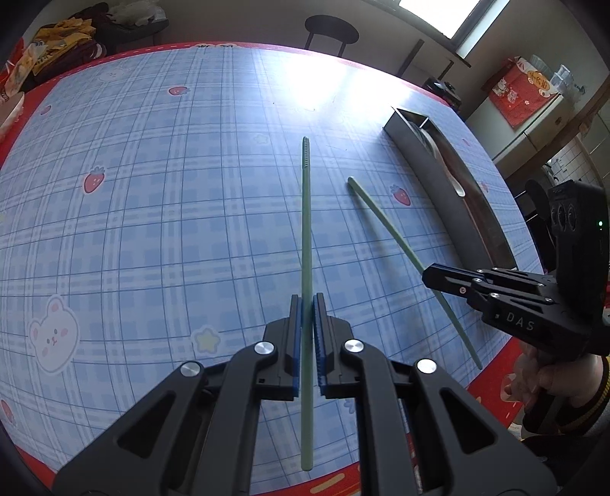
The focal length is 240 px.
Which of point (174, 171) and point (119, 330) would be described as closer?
point (119, 330)

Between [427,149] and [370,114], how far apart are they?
0.12m

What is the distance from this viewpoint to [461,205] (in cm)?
22.6

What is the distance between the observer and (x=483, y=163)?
1.460 ft

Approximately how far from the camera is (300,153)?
0.23m

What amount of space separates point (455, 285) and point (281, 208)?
0.15m

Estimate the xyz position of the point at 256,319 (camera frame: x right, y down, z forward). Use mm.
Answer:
(-33, 50, 151)

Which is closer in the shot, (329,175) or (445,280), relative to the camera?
(445,280)

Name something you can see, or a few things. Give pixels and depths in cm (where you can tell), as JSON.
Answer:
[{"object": "counter", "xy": [152, 210], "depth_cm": 15.6}, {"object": "black stool", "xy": [330, 30]}]

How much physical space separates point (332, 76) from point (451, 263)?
1.197 ft

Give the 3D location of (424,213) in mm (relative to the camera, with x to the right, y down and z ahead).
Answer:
(142, -38, 255)

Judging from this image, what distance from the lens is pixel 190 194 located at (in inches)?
6.77

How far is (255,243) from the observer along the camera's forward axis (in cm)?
17.3

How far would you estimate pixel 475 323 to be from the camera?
0.704ft

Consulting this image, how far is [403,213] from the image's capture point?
0.24 meters

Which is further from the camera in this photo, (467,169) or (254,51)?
(254,51)

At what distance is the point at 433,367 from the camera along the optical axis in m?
0.06

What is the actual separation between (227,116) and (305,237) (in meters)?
0.18
